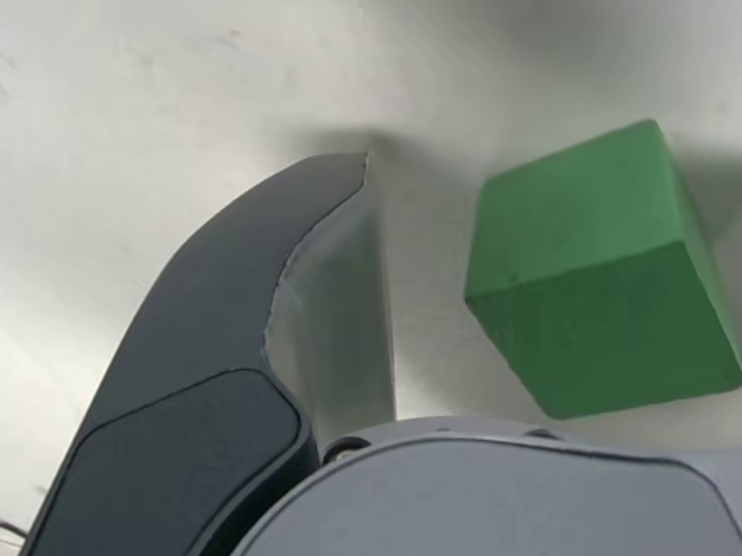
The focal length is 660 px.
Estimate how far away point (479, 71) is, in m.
0.14
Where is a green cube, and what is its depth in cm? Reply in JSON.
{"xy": [643, 295], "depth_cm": 11.4}
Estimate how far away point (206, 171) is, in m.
0.17
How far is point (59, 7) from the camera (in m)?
0.15
